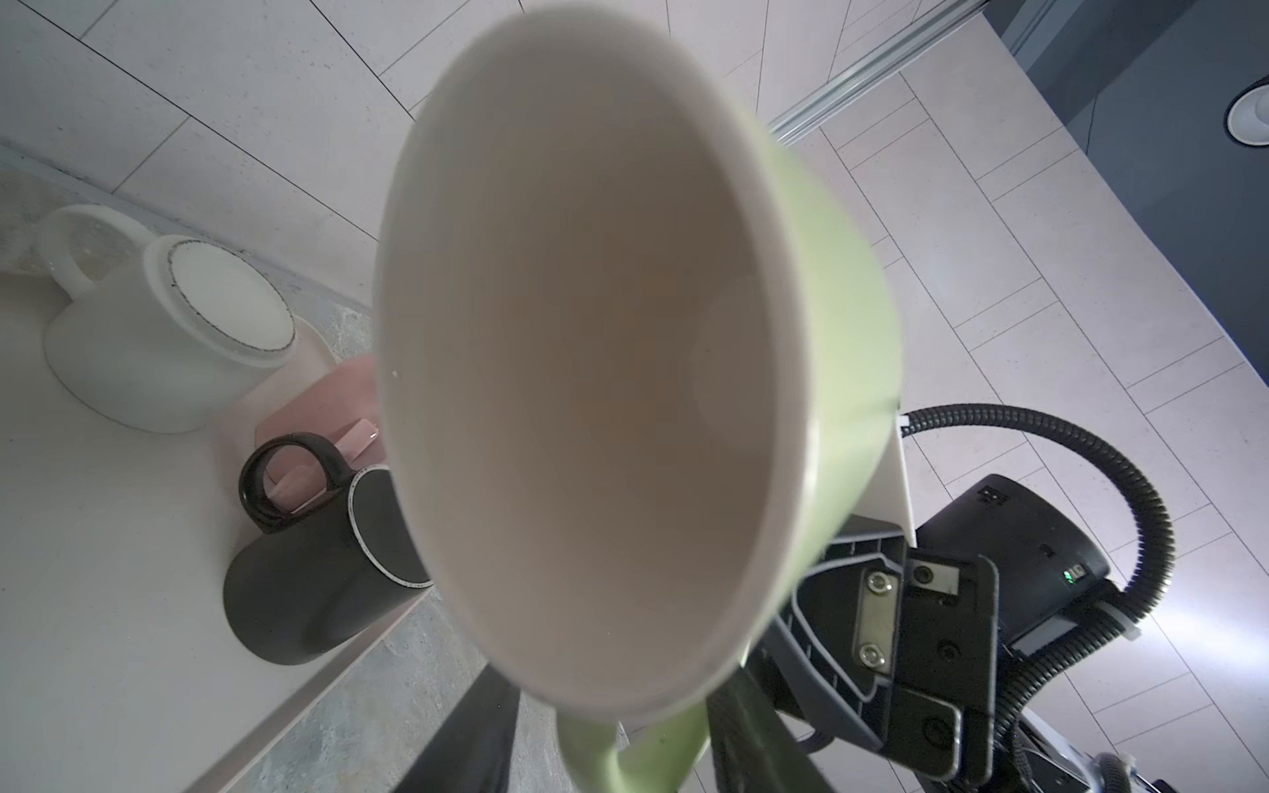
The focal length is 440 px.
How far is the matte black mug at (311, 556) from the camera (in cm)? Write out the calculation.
Physical size ≈ 12.1 cm
Endpoints: (268, 441), (344, 640)
Size in the image = √((344 - 268)² + (640 - 441)²) = 213 px
Depth = focal length × physical size / size in the image = 440 × 12.1 / 213 = 25.0 cm
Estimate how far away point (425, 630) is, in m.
0.372
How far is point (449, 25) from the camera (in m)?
0.362
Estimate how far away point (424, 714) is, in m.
0.334
